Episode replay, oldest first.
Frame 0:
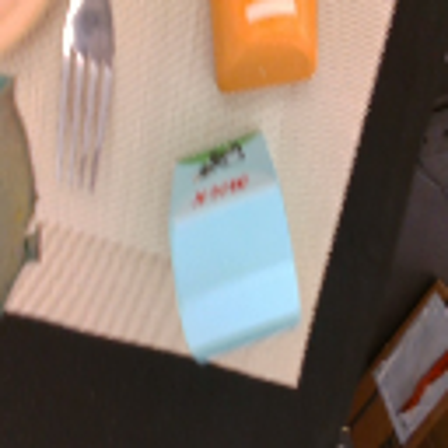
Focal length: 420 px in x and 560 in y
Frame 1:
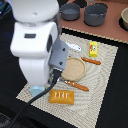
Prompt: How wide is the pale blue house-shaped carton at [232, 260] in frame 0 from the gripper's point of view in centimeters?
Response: 5.4

